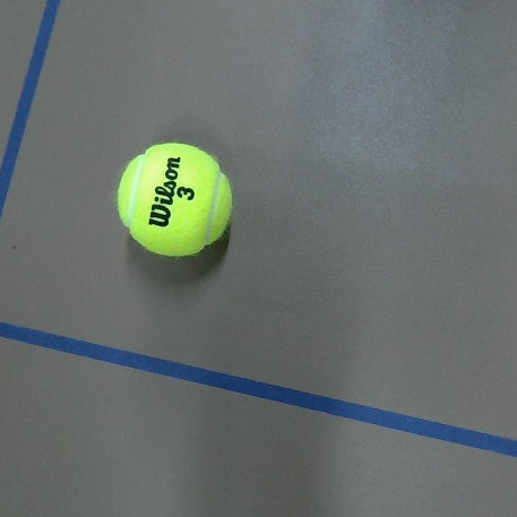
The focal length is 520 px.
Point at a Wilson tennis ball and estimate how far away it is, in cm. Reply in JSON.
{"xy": [174, 191], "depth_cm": 29.4}
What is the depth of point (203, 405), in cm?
34.5
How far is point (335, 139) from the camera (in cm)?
35.3
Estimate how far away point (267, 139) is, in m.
0.357
